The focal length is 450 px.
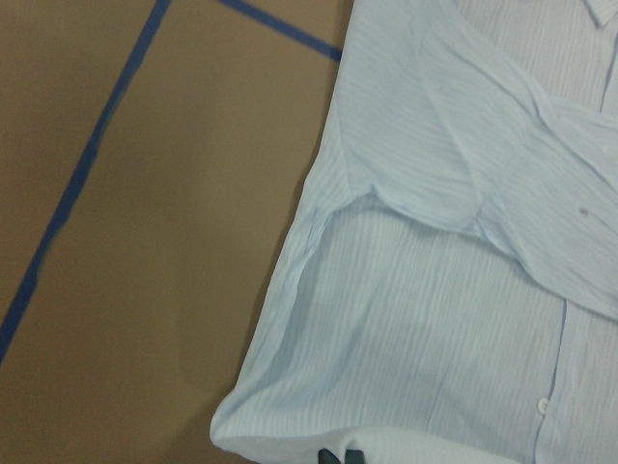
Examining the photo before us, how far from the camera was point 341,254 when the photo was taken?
13.40 inches

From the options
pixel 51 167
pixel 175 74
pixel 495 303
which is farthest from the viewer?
pixel 495 303

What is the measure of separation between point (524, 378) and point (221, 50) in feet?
1.144

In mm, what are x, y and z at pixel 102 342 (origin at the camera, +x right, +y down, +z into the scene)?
(-140, 73, 305)

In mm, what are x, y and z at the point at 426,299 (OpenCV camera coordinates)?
(91, 50, 350)

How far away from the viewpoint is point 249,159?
13.15 inches

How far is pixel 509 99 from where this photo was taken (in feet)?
1.229

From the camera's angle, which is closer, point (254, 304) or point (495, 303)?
point (254, 304)

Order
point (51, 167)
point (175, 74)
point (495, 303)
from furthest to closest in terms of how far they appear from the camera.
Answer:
point (495, 303), point (175, 74), point (51, 167)

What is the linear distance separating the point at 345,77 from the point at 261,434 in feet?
0.884

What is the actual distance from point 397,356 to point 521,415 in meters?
0.114

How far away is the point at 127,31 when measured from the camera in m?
0.326

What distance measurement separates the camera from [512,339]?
361 mm

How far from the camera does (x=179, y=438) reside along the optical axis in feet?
1.011

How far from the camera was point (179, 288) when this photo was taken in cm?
31.7

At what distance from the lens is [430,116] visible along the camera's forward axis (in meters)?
0.361

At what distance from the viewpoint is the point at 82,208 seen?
1.015ft

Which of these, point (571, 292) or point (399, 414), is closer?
point (399, 414)

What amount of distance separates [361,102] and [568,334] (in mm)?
255

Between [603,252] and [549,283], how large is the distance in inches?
2.23

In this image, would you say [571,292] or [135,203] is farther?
[571,292]

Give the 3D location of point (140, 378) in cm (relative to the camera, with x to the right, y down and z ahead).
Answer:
(-11.6, 9.8, 30.7)

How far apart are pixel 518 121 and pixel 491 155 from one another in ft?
0.130
